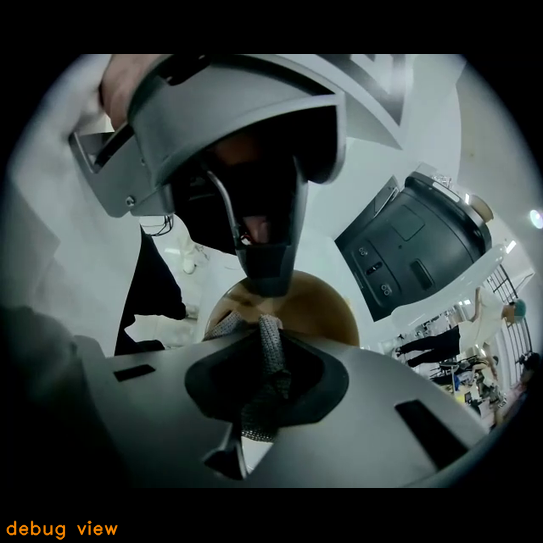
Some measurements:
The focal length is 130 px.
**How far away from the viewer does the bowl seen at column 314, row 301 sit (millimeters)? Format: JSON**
{"answer_mm": 117}

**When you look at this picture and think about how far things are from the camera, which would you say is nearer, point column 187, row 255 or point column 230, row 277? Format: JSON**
{"answer": "point column 230, row 277"}

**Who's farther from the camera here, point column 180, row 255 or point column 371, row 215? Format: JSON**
{"answer": "point column 180, row 255"}

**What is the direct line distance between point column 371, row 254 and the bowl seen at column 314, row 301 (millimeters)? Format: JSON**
{"answer_mm": 628}

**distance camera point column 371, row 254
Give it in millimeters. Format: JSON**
{"answer_mm": 539}

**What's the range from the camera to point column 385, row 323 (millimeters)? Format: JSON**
{"answer_mm": 243}

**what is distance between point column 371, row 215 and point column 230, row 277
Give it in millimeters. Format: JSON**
{"answer_mm": 1052}

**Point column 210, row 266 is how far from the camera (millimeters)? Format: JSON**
{"answer_mm": 267}

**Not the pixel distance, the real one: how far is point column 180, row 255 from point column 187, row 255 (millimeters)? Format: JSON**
{"answer_mm": 87}

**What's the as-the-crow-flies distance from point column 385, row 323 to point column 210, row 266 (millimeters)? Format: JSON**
{"answer_mm": 441}

